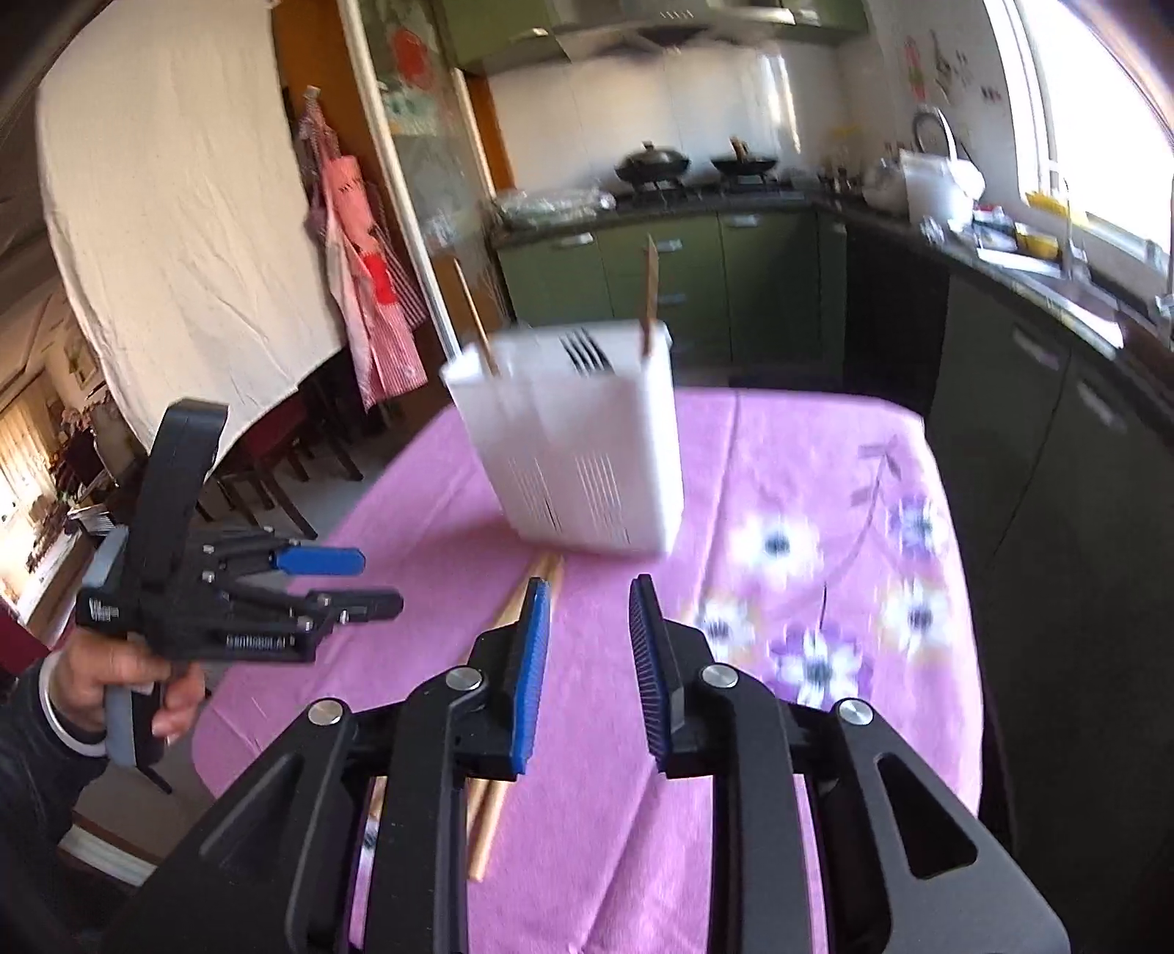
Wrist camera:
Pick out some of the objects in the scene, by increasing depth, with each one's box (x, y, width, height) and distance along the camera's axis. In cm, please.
- wooden chopstick: [467, 553, 97, 329]; 21.0 cm
- white plastic basket: [442, 321, 241, 232]; 29.0 cm
- black wok: [615, 142, 75, 44]; 144.3 cm
- black wok: [711, 156, 67, 22]; 145.0 cm
- clear plastic bag: [495, 188, 121, 39]; 154.4 cm
- gas stove: [616, 176, 186, 34]; 158.5 cm
- wooden chair: [214, 393, 148, 146]; 160.2 cm

